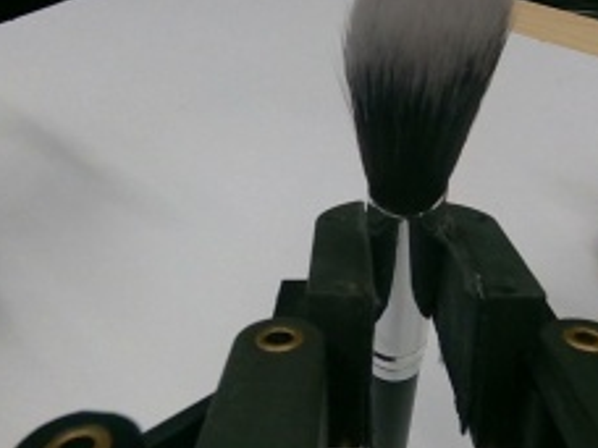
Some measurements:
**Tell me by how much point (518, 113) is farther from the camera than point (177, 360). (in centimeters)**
9.9cm

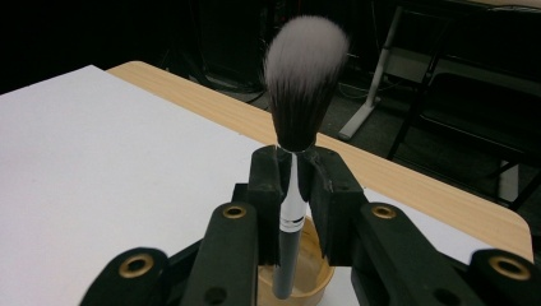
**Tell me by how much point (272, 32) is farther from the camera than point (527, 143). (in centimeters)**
92.8cm

